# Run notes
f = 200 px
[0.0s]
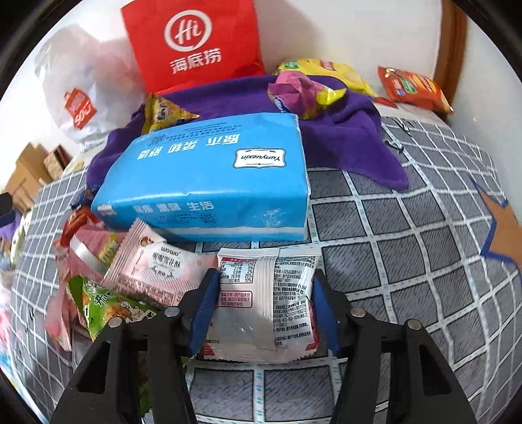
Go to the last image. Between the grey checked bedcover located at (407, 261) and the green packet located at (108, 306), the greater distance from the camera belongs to the grey checked bedcover.
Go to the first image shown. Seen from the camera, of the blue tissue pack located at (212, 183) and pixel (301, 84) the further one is pixel (301, 84).
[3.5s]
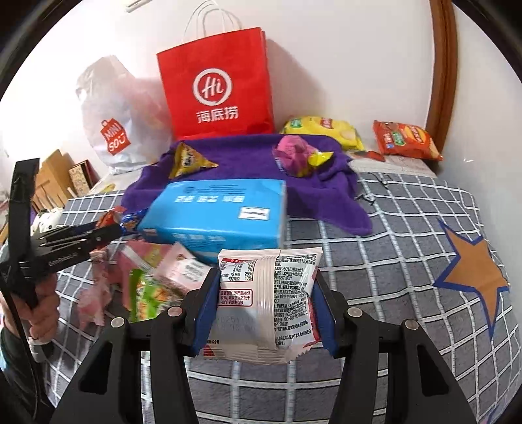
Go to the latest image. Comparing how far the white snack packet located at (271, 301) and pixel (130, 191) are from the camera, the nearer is the white snack packet located at (271, 301).
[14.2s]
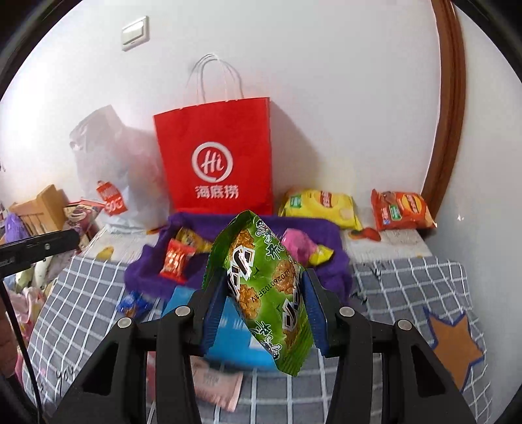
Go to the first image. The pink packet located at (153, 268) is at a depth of 0.11 m.
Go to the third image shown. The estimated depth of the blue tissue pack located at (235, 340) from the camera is 0.19 m.
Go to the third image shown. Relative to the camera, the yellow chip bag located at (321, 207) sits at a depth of 0.43 m.
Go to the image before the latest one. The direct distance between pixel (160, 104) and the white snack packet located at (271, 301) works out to 0.53 m.
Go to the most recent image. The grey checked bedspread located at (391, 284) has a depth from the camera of 0.29 m.
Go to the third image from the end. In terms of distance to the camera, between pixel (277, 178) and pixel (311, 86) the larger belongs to pixel (311, 86).
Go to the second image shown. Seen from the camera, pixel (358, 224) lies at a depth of 0.23 m.
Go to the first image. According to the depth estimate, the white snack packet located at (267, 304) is 0.10 m from the camera.
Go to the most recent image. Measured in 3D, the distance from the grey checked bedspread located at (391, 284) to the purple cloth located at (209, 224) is 0.39 m.
